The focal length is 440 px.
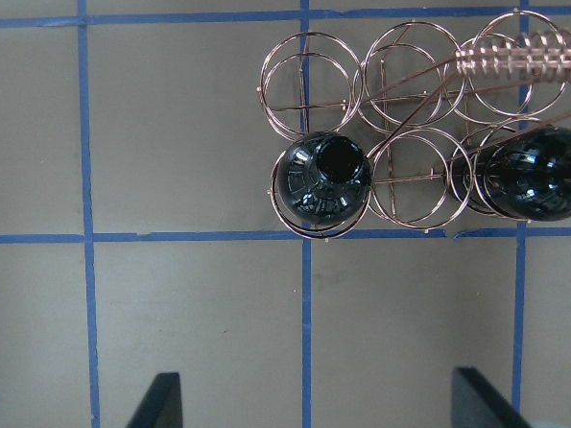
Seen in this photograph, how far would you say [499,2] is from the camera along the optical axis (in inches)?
18.76

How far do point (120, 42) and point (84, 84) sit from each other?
6.1cm

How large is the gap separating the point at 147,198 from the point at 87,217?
0.071 meters

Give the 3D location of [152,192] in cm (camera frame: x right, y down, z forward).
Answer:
(-14.9, -2.4, 49.5)

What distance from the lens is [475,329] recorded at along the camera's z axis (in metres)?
0.501

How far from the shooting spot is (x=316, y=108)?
486 millimetres

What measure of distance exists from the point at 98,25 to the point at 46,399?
0.430 m

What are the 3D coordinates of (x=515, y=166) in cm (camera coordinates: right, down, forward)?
(17.4, -3.6, 33.5)

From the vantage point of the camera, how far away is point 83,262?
1.647 ft

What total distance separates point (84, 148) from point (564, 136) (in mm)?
459

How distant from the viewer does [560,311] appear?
499 millimetres

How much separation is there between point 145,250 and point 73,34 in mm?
251

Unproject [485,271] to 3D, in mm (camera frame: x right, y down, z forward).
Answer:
(223, 64, 496)

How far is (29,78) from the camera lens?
1.600 ft

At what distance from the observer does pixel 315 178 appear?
30.5 cm

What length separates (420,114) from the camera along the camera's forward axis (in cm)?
48.7

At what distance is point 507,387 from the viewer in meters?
0.506

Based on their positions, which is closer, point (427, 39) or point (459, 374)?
point (459, 374)

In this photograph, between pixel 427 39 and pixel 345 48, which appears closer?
pixel 345 48

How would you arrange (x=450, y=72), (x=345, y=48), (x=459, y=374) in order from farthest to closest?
(x=450, y=72) > (x=345, y=48) > (x=459, y=374)

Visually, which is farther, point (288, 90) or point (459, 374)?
point (288, 90)

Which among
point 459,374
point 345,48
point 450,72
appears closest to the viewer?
point 459,374

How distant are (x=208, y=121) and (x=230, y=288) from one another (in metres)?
0.188
